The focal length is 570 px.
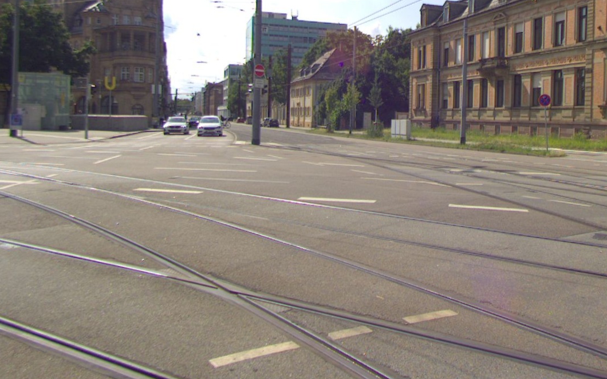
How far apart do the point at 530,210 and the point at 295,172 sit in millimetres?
6911

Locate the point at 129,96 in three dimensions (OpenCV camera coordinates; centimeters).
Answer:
(-2173, -1147, 7448)

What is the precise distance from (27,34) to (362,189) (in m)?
49.8

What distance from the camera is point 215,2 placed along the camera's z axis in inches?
1078

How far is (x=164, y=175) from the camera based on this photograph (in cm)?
1413

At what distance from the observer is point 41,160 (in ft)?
60.6

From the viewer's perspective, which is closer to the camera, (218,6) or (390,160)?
(390,160)

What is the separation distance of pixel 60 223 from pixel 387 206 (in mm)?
4812

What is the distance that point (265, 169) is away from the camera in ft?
50.3

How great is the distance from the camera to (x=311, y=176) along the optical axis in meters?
13.7

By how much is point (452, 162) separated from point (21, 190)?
519 inches

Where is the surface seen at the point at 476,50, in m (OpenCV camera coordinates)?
(15.94, -12.31, 50.17)

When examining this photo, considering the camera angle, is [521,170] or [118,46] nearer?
[521,170]

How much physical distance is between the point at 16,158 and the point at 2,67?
3894cm

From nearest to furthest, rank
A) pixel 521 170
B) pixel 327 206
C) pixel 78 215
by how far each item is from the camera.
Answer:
1. pixel 78 215
2. pixel 327 206
3. pixel 521 170

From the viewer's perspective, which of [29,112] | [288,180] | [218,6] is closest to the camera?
[288,180]

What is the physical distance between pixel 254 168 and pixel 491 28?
127 ft

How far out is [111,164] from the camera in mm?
17252

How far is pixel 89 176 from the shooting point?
556 inches

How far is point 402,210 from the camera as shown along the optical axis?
910 cm

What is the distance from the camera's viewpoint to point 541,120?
40.8 metres

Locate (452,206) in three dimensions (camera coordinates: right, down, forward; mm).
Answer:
(2526, 282, 9473)

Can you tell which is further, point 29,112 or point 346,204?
point 29,112
